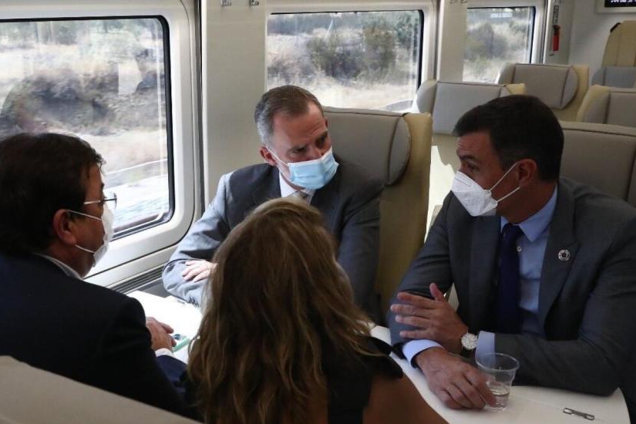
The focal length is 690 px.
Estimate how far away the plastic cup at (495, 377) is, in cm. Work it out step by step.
Edge pixels: (497, 352), (497, 409)
Actual span ≈ 12.5 cm
Span in pixels = 409 - 352 = 57 px
Depth = focal length · actual span / span in pixels = 690 · 12.5 / 57 = 151.3 cm
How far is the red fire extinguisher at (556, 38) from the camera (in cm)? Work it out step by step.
Edge pixels: (556, 24), (555, 52)
Actual span ≈ 26.8 cm
Span in pixels = √((556 - 555)² + (52 - 24)²) = 28 px
Depth = focal length · actual span / span in pixels = 690 · 26.8 / 28 = 660.4 cm
